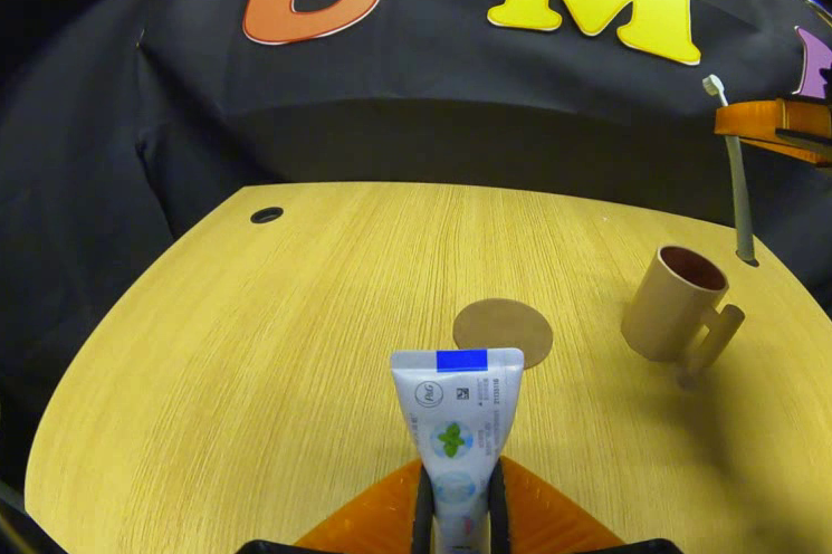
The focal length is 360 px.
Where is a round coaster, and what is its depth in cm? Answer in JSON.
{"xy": [503, 331], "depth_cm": 34.6}
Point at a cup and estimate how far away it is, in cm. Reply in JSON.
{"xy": [673, 305], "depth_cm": 26.6}
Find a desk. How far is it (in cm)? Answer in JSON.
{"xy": [225, 381], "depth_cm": 27.7}
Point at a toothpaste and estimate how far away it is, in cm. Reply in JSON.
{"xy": [457, 437], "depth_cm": 11.9}
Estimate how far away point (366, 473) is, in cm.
23.7
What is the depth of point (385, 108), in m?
0.44
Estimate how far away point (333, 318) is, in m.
0.35
